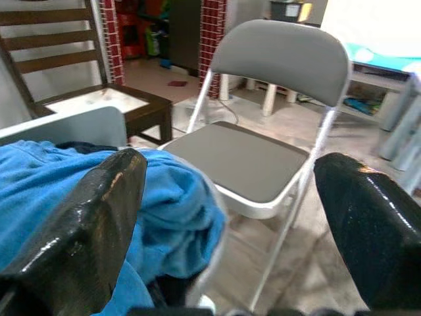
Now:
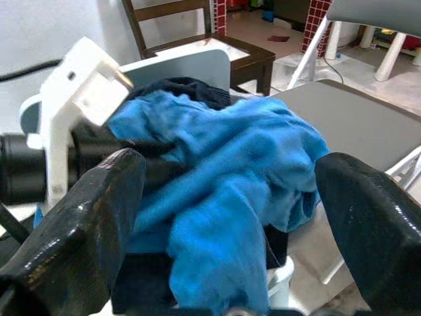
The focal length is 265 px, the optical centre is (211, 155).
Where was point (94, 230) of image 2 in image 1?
on the gripper
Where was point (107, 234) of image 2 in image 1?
on the gripper
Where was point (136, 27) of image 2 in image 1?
[19, 80]
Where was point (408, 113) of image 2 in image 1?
[286, 145]
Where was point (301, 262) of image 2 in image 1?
[225, 296]
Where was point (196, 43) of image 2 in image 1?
[92, 93]
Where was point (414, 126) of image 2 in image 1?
[292, 155]
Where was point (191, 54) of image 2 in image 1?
[81, 112]
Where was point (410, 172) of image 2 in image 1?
[296, 195]
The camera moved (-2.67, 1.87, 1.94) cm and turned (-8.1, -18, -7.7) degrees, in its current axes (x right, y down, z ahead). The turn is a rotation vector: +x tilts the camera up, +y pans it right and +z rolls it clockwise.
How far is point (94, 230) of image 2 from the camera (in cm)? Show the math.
Same point in image 1: it moves with the camera, so can't triangulate
Estimated depth ≈ 6.1 cm
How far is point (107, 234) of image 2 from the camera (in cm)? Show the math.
Same point in image 1: it moves with the camera, so can't triangulate
Estimated depth ≈ 6.8 cm
